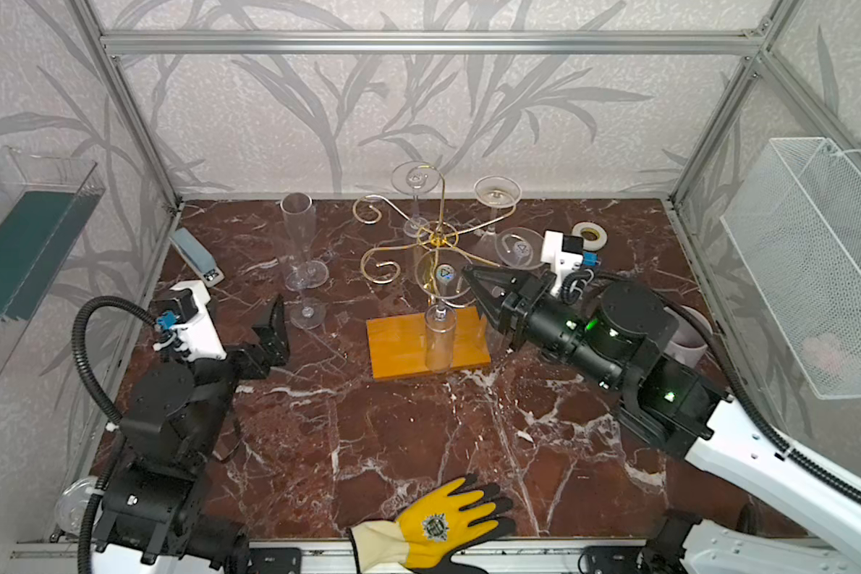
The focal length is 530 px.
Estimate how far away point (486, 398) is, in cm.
92.8
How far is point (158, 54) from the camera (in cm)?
100.3
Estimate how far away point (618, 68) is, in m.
1.042
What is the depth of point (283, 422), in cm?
90.4
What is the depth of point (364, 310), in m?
1.046
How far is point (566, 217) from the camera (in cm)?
120.7
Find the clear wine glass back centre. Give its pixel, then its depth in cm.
(416, 179), 78.8 cm
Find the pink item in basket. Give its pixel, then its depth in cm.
(817, 350), 75.3 cm
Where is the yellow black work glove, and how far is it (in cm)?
(466, 512), 79.0 cm
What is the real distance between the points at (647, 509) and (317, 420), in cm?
53.8
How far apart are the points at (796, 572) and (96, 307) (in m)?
0.721
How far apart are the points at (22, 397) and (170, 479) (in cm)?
44.8
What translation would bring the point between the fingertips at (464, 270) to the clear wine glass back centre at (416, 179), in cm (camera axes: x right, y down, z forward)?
-5.5, -12.7, 14.5
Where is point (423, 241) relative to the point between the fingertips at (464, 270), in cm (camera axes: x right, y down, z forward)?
-4.6, -3.5, 9.4
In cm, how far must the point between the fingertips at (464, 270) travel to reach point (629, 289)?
19.7
